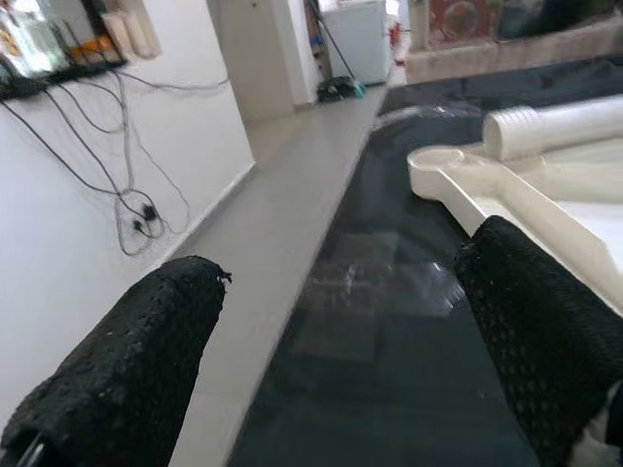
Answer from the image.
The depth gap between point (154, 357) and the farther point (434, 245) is 28.2 centimetres.
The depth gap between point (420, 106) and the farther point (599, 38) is 25.5 centimetres.
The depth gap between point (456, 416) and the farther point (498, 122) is 15.1 centimetres.
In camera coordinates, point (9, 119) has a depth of 109.0 centimetres.
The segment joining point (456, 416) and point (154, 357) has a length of 19.6 centimetres.
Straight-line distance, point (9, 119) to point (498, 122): 127.3 centimetres.
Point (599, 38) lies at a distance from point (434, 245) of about 95.5 centimetres.
